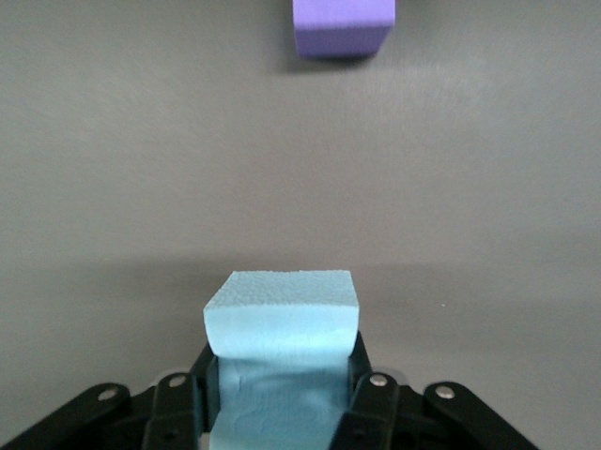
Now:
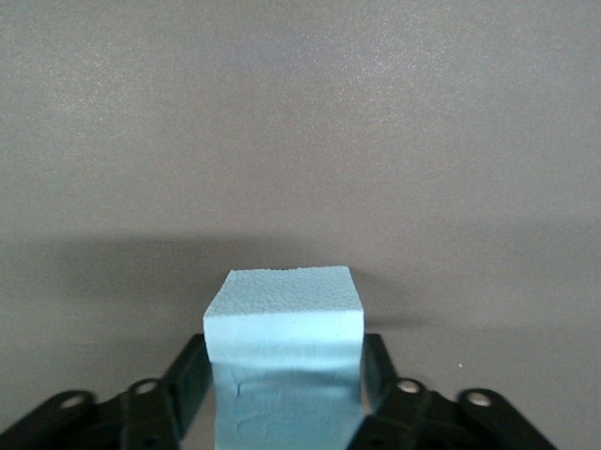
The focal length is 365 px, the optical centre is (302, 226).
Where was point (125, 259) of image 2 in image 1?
[227, 241]
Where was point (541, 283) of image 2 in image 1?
[491, 249]
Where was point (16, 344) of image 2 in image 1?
[161, 296]
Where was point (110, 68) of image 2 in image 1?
[219, 127]
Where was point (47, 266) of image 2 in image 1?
[180, 247]
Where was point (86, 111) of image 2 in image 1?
[205, 152]
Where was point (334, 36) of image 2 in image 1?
[352, 101]
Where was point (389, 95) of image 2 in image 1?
[386, 135]
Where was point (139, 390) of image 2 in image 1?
on the gripper
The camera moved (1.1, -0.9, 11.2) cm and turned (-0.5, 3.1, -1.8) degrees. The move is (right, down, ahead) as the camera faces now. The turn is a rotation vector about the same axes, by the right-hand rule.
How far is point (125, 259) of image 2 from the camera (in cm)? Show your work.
Match in image 1: (227, 241)
Lens distortion: small
Corrected for the turn = (227, 241) rotated by (0.5, -3.1, 1.8) degrees = (206, 235)
Disparity in x = 206 - 125 = 81 px
Pixels from centre = 206 - 302 = -96 px
Depth = (focal length × move right - pixels from centre × move ahead) / disparity = (365 × 1.1 - (-96) × 11.2) / 81 = (401.5 - (-1075.2)) / 81 = 1476.7 / 81 = 18.2 cm
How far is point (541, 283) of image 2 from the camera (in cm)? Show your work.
Match in image 1: (491, 249)
Lens distortion: small
Corrected for the turn = (491, 249) rotated by (0.5, -3.1, 1.8) degrees = (466, 251)
Disparity in x = 466 - 541 = -75 px
Pixels from centre = 466 - 302 = 164 px
Depth = (focal length × move right - pixels from centre × move ahead) / disparity = (365 × 1.1 - 164 × 11.2) / (-75) = (401.5 - 1836.8) / (-75) = -1435.3 / (-75) = 19.1 cm
